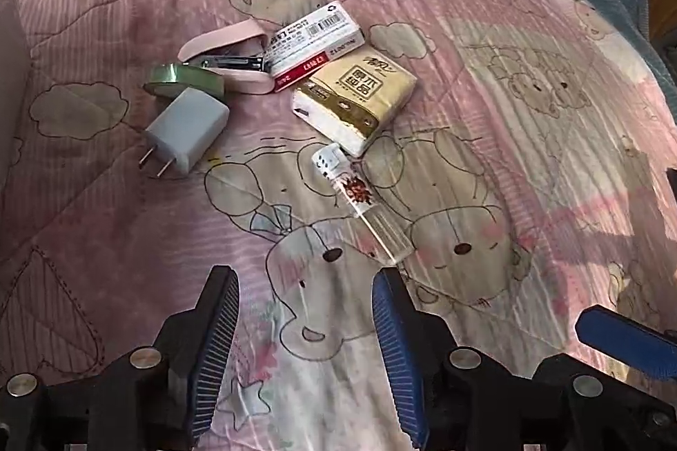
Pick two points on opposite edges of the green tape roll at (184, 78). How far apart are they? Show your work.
True size ≈ 4.4 cm
Edge pixels: (146, 80), (223, 82)
Size in pixels = √((223 - 146)² + (82 - 80)²) = 77 px
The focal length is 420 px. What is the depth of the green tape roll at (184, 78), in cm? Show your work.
Depth = focal length × true size / size in pixels = 420 × 4.4 / 77 = 24.0 cm
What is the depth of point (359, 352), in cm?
20.4
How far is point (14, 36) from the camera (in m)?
0.20
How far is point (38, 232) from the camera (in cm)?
19.1
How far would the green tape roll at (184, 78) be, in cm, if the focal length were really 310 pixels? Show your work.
Depth = focal length × true size / size in pixels = 310 × 4.4 / 77 = 17.7 cm
